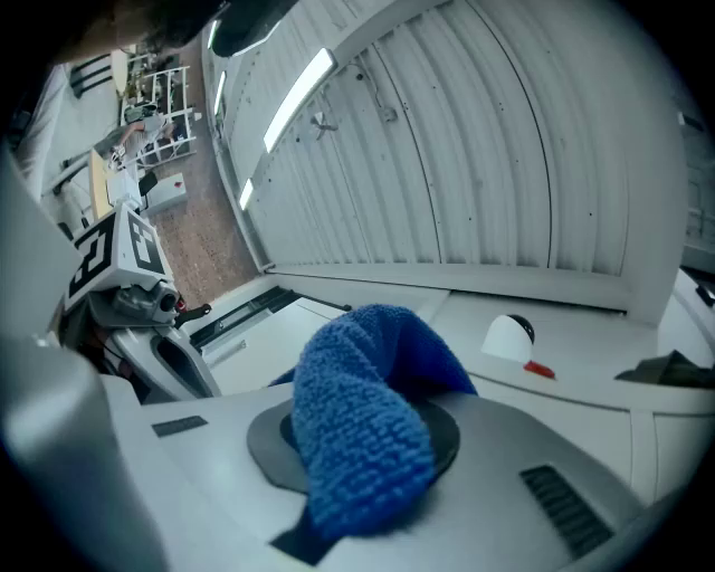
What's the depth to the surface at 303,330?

28.6cm.

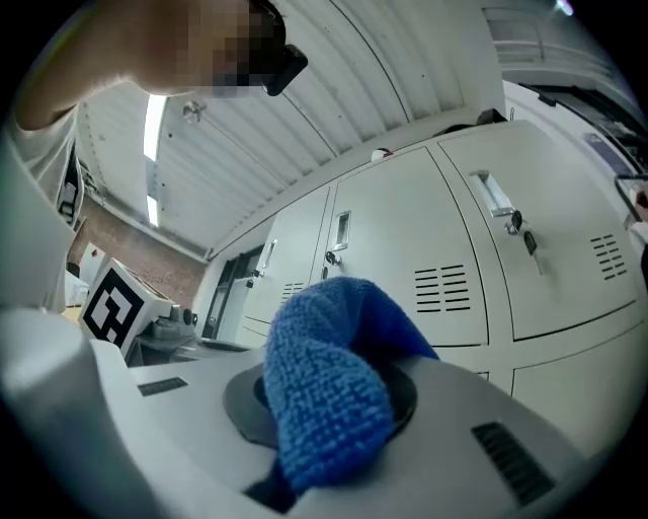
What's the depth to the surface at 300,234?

43.9cm.

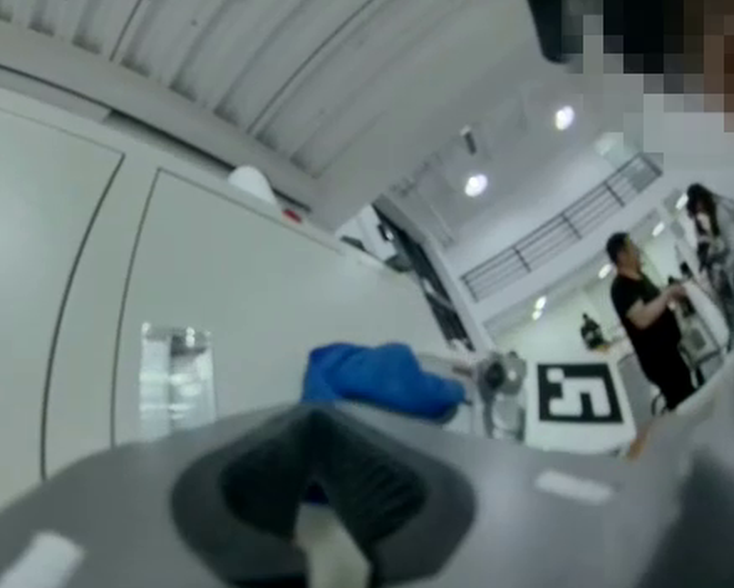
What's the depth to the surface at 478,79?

94.3cm.

